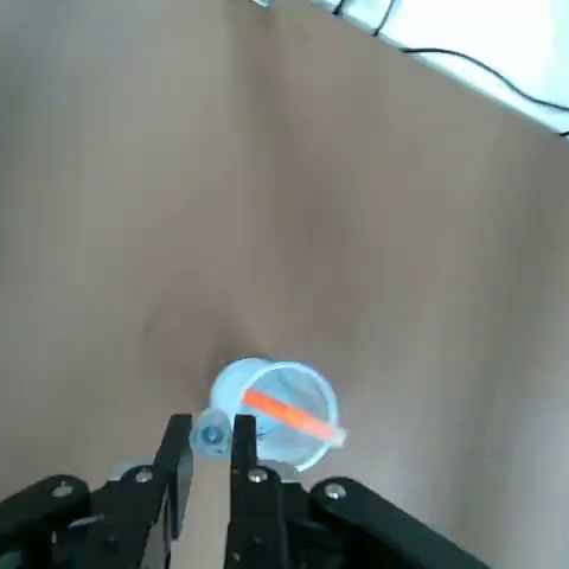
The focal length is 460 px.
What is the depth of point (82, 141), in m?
0.431
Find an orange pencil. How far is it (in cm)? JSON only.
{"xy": [291, 415], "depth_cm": 40.0}
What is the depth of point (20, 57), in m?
0.421
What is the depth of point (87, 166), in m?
0.431
